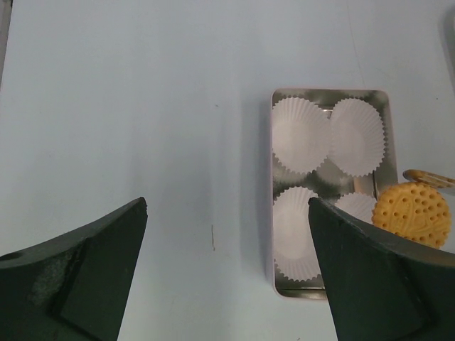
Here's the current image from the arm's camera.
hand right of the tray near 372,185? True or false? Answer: False.
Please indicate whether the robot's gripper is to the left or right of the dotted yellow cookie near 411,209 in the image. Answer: Left.
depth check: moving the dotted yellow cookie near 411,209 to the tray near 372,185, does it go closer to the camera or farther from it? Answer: Farther.
